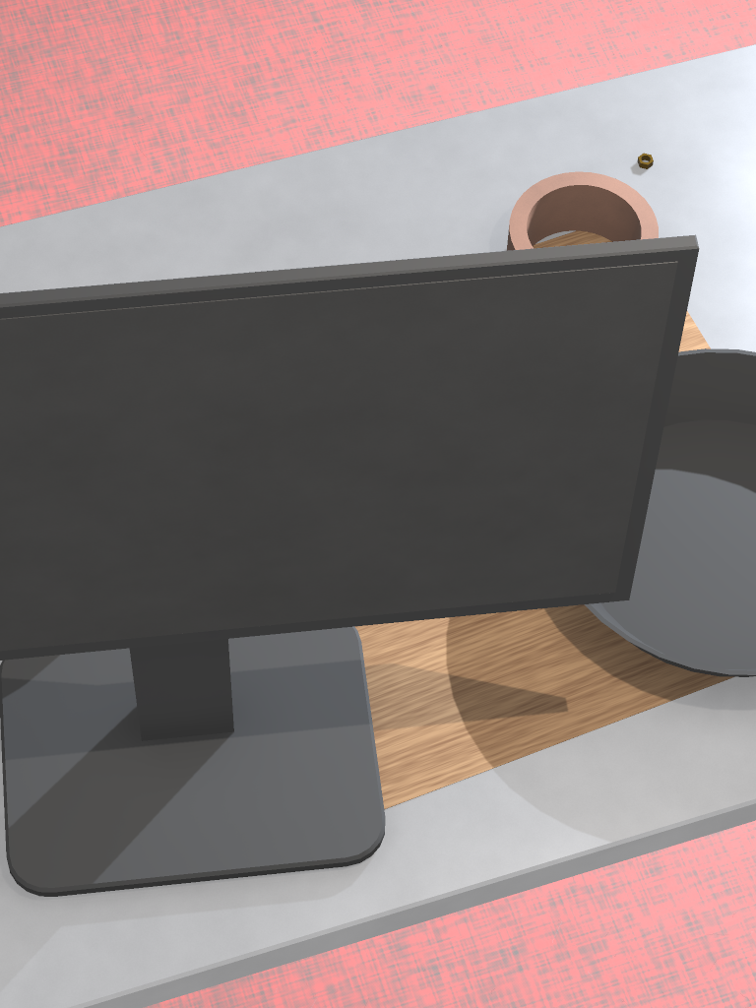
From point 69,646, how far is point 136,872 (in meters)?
0.156

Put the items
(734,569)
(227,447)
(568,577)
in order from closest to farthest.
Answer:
1. (227,447)
2. (568,577)
3. (734,569)

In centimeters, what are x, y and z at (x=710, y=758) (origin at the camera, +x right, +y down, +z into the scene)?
(19.8, 15.2, 148.9)

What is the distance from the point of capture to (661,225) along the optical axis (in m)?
1.713

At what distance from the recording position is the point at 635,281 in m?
1.143

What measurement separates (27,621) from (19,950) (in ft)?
0.687

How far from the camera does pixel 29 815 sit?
144.8 centimetres

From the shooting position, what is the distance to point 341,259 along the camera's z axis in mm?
1692

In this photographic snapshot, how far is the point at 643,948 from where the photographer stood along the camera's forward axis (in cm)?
236.7

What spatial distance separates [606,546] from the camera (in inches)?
52.59

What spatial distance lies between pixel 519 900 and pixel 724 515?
0.899 metres

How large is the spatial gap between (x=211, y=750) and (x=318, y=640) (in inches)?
3.87

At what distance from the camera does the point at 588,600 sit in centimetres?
138.3

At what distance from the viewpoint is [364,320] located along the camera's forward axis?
44.99 inches

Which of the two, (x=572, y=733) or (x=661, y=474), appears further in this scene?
(x=661, y=474)

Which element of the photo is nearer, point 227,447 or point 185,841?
point 227,447

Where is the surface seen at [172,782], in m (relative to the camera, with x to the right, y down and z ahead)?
(-0.120, 0.163, 1.462)
